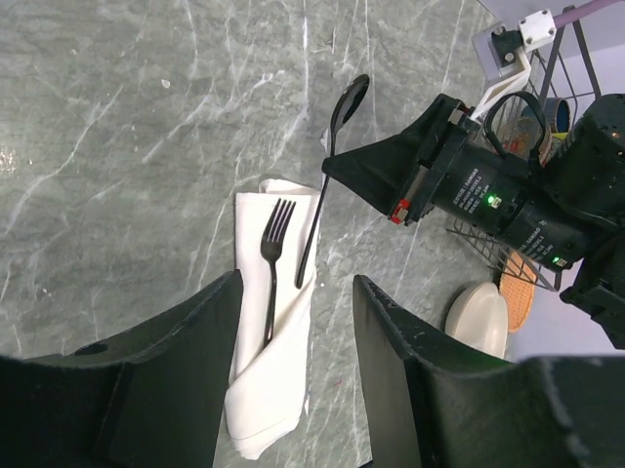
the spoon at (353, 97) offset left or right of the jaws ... right by 4.0 centimeters
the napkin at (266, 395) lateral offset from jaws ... left by 3.8 centimeters
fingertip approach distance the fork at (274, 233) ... 15.6 centimeters
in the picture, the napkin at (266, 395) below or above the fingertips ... below
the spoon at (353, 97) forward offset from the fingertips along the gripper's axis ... 22.9 centimeters
